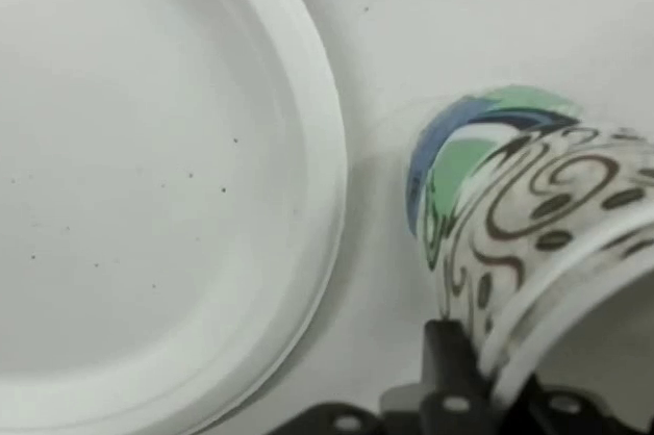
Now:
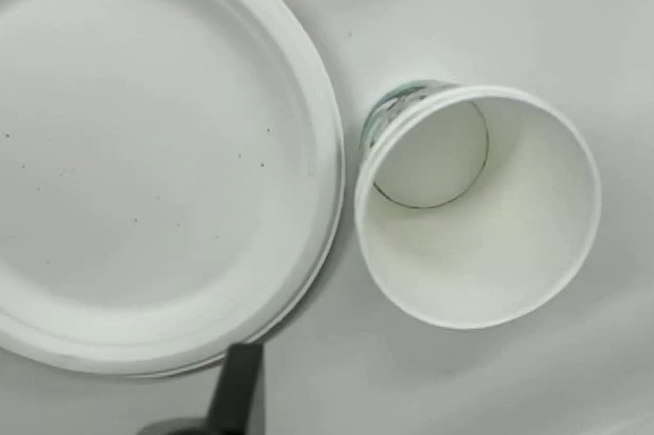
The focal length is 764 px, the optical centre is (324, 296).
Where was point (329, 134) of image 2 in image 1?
[327, 154]
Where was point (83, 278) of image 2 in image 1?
out of view
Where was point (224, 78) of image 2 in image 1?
[173, 59]
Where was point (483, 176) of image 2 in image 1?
hidden
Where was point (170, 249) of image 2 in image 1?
[84, 301]
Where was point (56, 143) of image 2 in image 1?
out of view
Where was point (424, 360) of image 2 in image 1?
out of view
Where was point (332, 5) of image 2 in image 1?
out of view
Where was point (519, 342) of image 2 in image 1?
out of view
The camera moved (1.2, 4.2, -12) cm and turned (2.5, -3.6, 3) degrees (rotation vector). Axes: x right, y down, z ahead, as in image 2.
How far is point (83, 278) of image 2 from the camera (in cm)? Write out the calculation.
Same point in image 1: out of view, so can't triangulate
Depth by eye ≈ 40.4 cm
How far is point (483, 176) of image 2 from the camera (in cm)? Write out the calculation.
Same point in image 1: hidden, so can't triangulate
Depth by eye ≈ 39.5 cm
